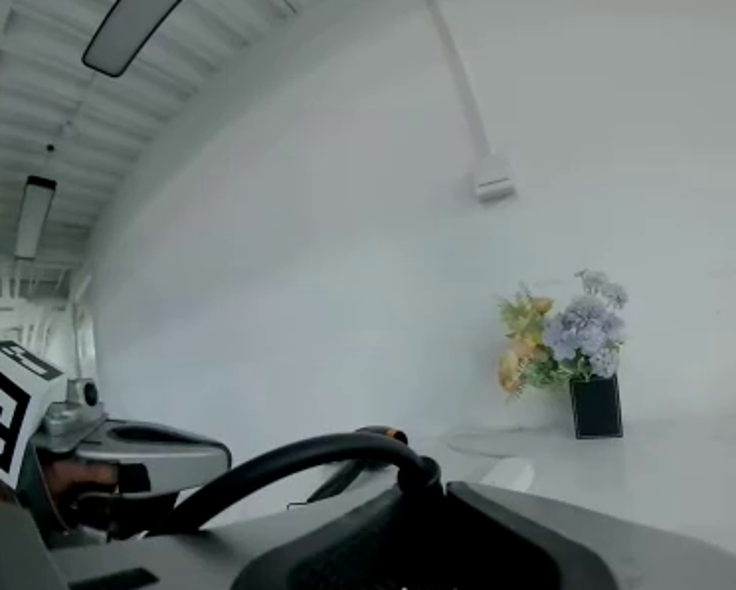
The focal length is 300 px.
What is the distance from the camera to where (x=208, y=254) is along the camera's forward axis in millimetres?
1254

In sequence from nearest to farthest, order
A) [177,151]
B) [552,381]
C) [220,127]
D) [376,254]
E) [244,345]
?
1. [552,381]
2. [376,254]
3. [244,345]
4. [220,127]
5. [177,151]

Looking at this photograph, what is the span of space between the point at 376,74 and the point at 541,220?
0.74 meters

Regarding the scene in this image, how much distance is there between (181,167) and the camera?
4.992 ft

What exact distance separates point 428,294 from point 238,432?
91.7 centimetres

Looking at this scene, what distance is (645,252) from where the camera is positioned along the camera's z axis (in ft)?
1.57

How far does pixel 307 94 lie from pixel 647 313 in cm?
129.6

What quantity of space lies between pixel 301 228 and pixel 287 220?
0.248 ft

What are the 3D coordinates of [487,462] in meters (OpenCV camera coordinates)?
(0.214, 0.309, 0.466)

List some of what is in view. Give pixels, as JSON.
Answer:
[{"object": "black cord", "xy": [287, 468]}]

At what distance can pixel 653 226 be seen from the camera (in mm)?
474

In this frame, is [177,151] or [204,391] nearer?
[204,391]

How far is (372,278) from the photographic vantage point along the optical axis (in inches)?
32.43

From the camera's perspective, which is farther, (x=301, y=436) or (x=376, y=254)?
(x=301, y=436)

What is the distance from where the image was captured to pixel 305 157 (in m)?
1.01

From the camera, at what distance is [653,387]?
436 millimetres

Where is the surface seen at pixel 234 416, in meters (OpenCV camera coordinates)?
(-0.536, 0.458, 1.091)

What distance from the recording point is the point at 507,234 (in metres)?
0.65
